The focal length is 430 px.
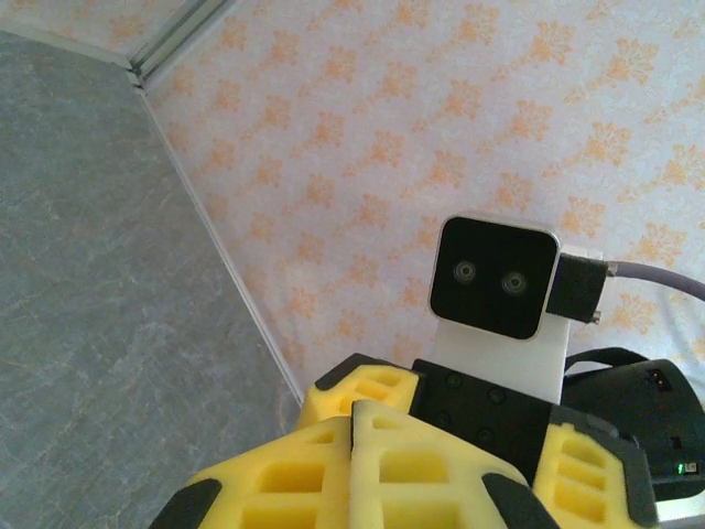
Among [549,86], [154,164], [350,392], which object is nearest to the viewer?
[350,392]

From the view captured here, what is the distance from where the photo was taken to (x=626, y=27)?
511 mm

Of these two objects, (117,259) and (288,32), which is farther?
(288,32)

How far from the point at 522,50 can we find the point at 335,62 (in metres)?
0.26

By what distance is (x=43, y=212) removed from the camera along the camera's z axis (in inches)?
17.66

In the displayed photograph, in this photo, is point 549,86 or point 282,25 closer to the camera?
point 549,86

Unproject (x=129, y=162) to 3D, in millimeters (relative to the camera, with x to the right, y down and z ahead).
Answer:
(-296, -140, 584)

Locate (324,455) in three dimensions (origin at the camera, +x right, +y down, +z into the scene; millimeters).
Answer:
(-4, 31, 70)

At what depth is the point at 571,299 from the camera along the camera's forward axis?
0.15 metres

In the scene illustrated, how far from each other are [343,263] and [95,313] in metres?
0.36

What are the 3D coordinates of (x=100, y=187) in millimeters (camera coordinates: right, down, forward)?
(-301, -95, 525)

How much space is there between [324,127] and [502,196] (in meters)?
0.28

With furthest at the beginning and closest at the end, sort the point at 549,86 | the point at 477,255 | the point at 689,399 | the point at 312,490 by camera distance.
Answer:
1. the point at 549,86
2. the point at 689,399
3. the point at 477,255
4. the point at 312,490

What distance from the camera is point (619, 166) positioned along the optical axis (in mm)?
537

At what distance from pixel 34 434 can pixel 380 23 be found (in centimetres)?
61.9

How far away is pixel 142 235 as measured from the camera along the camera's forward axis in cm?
54.7

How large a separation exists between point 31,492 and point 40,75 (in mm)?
468

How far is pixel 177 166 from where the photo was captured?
0.67 metres

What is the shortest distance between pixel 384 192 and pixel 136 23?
1.520ft

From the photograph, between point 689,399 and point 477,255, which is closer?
point 477,255

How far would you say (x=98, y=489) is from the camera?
1.233 ft

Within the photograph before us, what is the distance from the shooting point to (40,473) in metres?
0.35

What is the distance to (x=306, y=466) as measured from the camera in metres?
0.07
